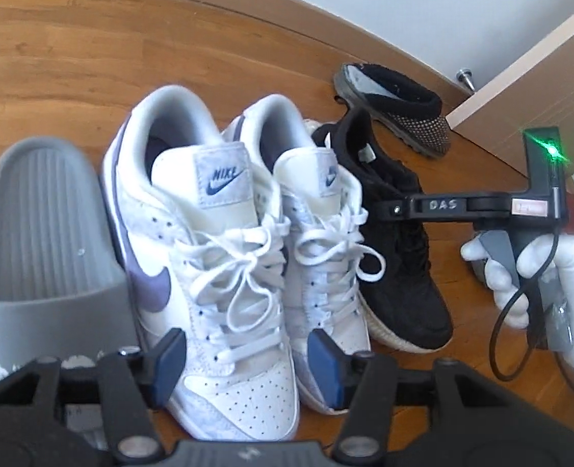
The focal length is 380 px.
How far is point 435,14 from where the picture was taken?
579mm

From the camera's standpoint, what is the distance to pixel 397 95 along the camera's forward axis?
1.847 ft

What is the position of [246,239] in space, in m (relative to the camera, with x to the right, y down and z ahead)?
(-0.023, 0.003, 0.212)

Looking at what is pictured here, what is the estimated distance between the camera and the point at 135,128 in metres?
0.209

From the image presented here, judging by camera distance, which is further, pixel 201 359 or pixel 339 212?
pixel 339 212

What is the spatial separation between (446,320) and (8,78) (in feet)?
1.541

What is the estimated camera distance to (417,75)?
2.311ft

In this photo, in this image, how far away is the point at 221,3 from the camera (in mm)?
468

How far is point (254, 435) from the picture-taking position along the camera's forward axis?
0.668 feet

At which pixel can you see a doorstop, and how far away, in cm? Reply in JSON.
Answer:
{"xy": [466, 77], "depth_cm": 73.2}

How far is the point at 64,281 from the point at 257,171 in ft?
0.461

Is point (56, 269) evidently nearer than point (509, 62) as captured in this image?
Yes

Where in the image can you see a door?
[565, 59]

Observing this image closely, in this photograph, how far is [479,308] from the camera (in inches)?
19.78

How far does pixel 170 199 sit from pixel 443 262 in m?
0.410

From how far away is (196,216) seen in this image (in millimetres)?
199

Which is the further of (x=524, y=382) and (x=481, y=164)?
(x=481, y=164)

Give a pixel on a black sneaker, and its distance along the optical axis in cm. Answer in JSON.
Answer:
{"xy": [397, 238], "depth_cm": 33.2}

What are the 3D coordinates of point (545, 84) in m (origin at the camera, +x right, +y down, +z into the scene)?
(0.552, -0.317, 0.624)

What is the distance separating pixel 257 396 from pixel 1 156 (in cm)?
23.6
